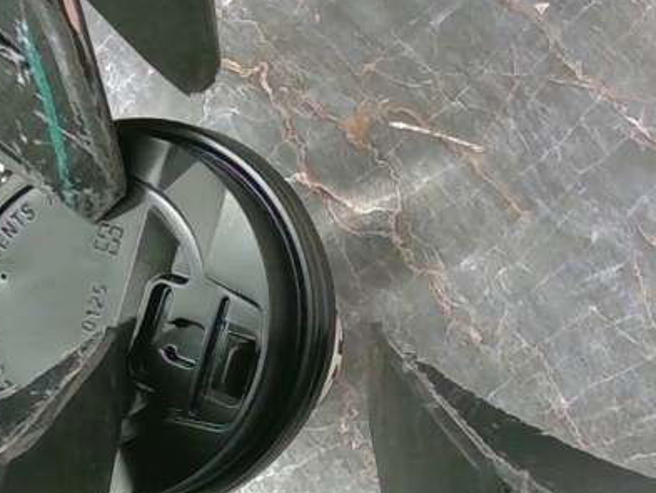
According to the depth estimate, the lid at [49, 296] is 6 inches from the camera.
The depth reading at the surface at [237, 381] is 6 inches.
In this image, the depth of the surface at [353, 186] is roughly 11 inches.
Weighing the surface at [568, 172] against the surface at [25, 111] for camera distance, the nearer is the surface at [25, 111].
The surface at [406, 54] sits 11 inches from the camera.
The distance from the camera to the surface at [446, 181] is 10 inches.
